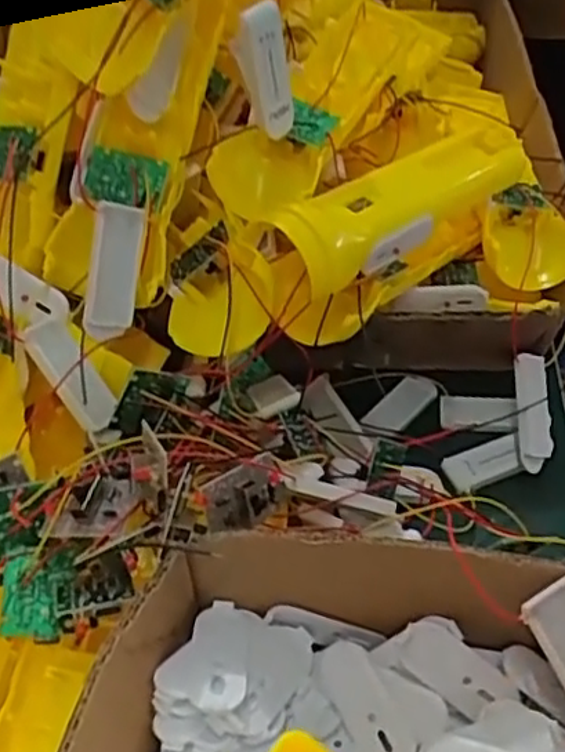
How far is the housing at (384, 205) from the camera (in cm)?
40.3
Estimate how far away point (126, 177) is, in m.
0.357
